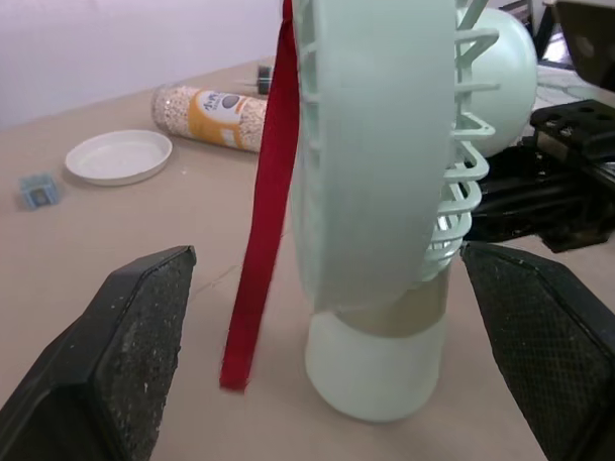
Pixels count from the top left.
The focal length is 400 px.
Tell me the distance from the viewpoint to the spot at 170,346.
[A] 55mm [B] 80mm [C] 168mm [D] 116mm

[B]

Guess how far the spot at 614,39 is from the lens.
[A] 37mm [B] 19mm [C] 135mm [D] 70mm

[C]

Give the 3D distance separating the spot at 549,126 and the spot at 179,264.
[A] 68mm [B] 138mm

[B]

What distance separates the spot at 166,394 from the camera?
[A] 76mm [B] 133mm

[A]

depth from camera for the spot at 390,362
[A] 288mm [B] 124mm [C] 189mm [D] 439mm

[C]

